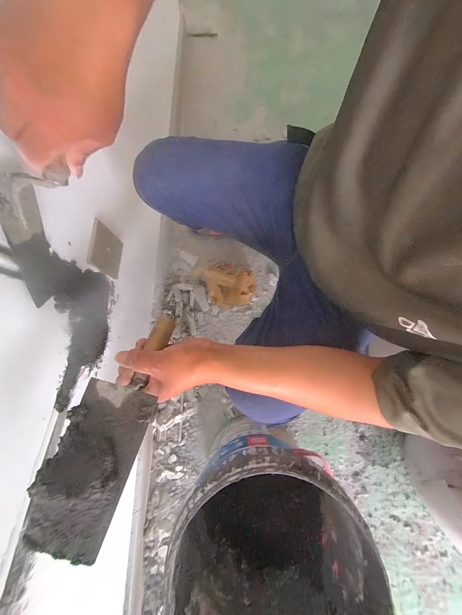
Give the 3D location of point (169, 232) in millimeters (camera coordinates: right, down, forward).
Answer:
(-226, -277, 776)

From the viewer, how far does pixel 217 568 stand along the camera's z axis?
418 mm

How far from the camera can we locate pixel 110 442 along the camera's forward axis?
215 mm

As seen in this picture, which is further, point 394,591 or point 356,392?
point 394,591

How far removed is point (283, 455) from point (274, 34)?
60.77 inches

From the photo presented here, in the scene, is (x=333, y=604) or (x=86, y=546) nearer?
(x=86, y=546)

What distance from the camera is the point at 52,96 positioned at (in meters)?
0.164

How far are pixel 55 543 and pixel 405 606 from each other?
0.928 m

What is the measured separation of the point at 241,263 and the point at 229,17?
3.931 feet

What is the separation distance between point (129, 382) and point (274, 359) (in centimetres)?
18.8

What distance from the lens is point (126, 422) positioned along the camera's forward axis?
0.733ft

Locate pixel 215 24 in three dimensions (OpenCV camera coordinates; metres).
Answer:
(-0.070, -1.296, 0.958)

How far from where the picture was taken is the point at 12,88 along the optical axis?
15.9 cm

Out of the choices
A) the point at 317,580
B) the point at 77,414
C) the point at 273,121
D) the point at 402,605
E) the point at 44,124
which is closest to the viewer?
the point at 44,124

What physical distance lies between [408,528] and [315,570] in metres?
0.423

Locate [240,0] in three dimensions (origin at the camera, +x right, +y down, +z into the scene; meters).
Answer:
(0.044, -1.368, 0.932)

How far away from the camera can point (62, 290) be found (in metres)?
0.318

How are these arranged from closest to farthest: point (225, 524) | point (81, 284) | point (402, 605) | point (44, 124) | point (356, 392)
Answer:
point (44, 124), point (356, 392), point (81, 284), point (225, 524), point (402, 605)

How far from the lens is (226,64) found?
0.914m

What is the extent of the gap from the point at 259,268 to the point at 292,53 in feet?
3.201

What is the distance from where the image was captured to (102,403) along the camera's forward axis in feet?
0.744

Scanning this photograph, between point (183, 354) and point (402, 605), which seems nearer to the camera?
point (183, 354)

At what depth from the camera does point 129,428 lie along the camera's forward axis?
0.222m
